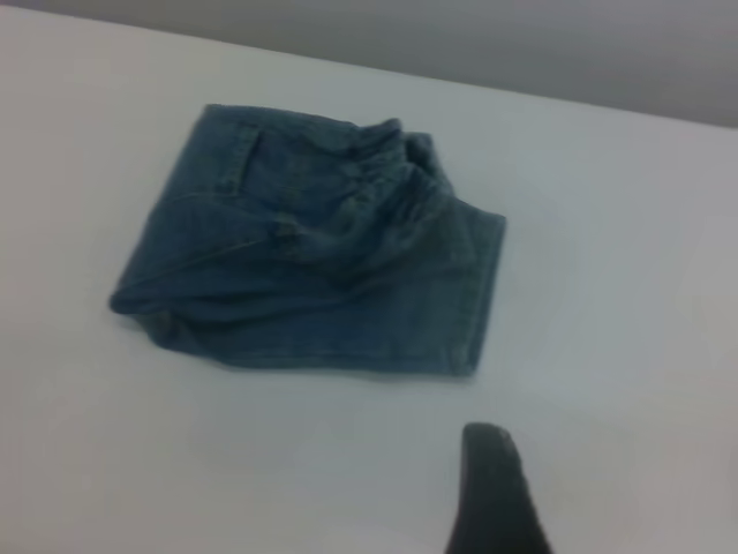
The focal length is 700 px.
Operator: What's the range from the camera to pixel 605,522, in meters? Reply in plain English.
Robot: In camera coordinates, pixel 605,522 has a depth of 0.455 m.
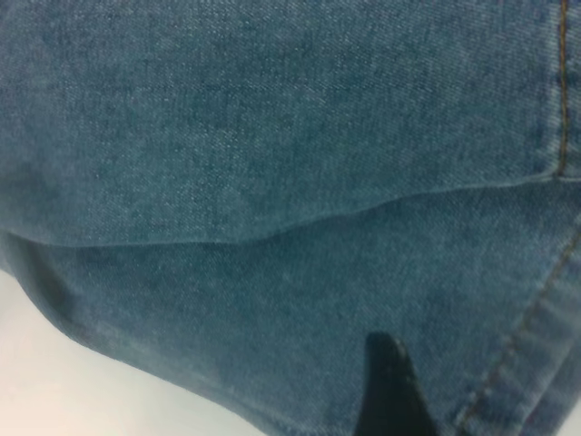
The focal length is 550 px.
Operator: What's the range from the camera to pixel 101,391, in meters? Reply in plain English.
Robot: In camera coordinates, pixel 101,391 has a depth of 0.209 m.
